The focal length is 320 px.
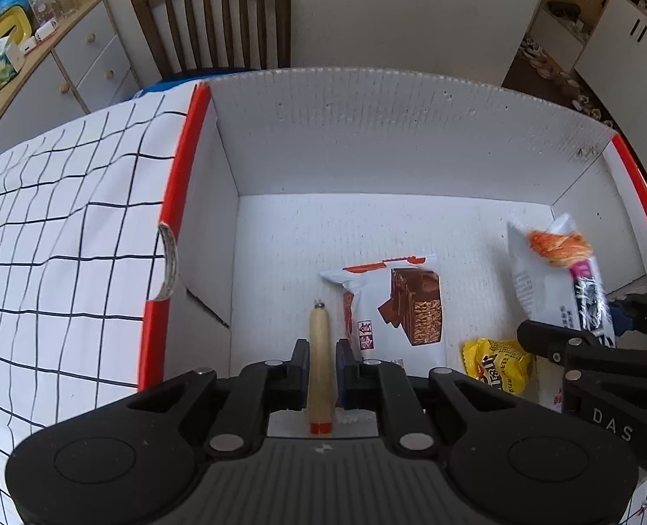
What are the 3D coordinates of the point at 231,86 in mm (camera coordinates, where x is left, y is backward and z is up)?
(46, -140, 88)

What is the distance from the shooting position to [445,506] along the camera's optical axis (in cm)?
4.0

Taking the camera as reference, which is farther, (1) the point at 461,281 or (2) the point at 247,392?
(1) the point at 461,281

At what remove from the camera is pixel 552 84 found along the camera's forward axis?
1553mm

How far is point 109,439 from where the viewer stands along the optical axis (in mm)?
50

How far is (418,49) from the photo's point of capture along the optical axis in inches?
32.23

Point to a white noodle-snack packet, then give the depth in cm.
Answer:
(558, 275), 13.7 cm

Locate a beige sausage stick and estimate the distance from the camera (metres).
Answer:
(319,370), 0.172 metres

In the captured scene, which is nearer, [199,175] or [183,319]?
[183,319]

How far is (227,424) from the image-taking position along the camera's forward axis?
6.4cm

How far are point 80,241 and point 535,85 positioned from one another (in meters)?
2.33

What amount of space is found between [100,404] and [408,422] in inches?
8.20

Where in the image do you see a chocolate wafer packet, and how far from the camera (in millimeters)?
[394, 310], 169 millimeters

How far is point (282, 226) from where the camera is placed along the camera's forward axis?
21.9 cm

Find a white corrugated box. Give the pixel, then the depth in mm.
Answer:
[368, 133], 176 mm

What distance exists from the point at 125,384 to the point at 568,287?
10.62 inches

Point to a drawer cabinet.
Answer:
[66,68]

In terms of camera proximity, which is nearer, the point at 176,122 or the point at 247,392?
the point at 247,392

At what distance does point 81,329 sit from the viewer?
0.19 meters

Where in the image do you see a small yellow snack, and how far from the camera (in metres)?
(496, 364), 0.163 metres

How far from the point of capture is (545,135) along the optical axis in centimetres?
16.4

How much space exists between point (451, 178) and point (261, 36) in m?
0.75

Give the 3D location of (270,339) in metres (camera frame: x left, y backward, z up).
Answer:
(0.032, -0.190, -0.047)
